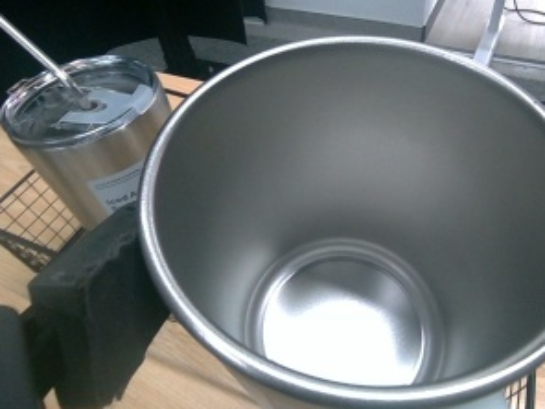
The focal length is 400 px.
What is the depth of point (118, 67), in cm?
24.9
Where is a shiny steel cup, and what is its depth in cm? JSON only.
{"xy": [85, 146], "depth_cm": 21.0}
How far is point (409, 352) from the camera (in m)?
0.11
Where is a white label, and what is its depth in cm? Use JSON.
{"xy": [115, 188], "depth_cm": 23.1}
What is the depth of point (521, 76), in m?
1.54
